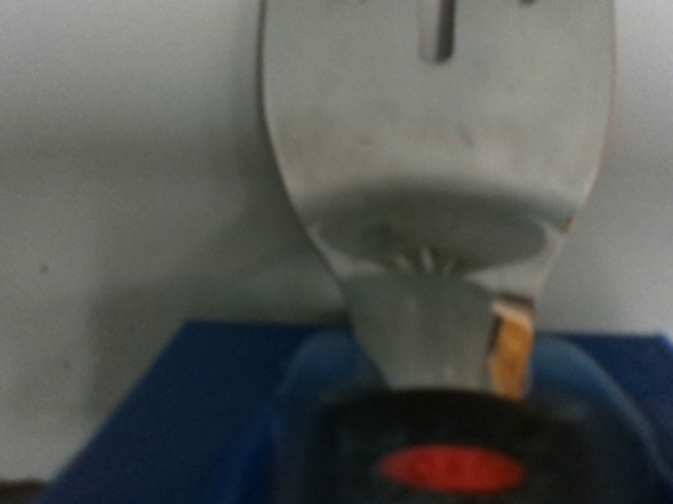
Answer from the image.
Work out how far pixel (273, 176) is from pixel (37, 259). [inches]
About 1.2 in
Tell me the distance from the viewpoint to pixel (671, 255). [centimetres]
About 8.3 cm
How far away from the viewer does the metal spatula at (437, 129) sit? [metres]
About 0.077 m
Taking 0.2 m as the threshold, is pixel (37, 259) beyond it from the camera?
No
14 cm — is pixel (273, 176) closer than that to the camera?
Yes
